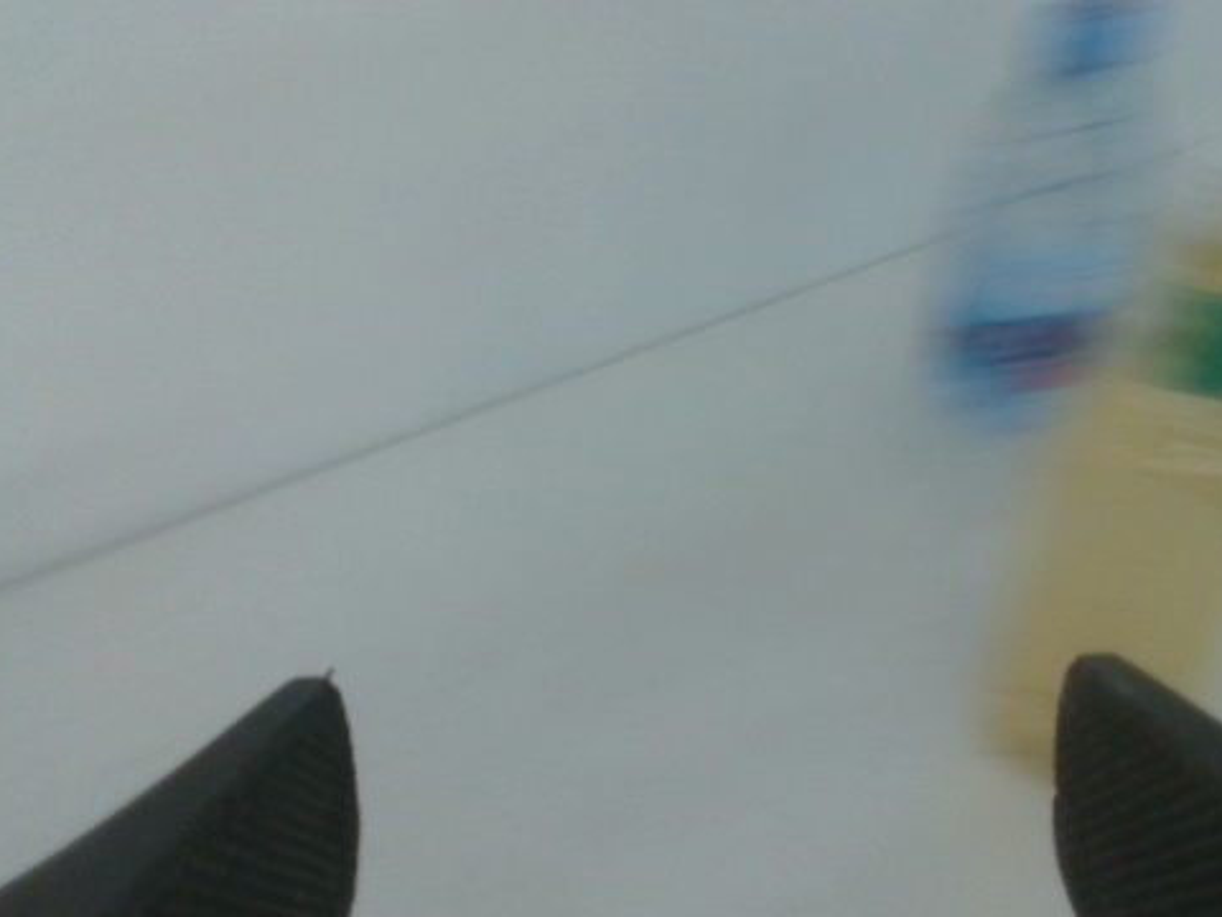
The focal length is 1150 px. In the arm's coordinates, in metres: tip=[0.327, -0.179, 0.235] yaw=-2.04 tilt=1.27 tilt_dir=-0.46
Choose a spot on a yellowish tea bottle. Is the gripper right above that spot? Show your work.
Yellowish tea bottle: at (1162, 485)
Where the gripper would land: below the picture
Gap right in the picture ≈ 0.126 m
Gap up in the picture ≈ 0.161 m
Picture right, in the arm's axes = (cos(yaw), sin(yaw)) = (cos(-2.04), sin(-2.04)) = (-0.452, -0.892)
Picture up, in the arm's axes = (-sin(yaw), cos(yaw)) = (0.892, -0.452)
Move = gap right × picture right + gap up × picture up = 0.126 × (-0.452, -0.892) + 0.161 × (0.892, -0.452) = (0.087, -0.185) m
New position = tip + move = (0.327, -0.179) + (0.087, -0.185) = (0.414, -0.364) m
Length of the move = √(0.087² + (-0.185)²) = 0.204 m
Lined up (within 0.02 m)? 0.204 ≥ 0.02, so no
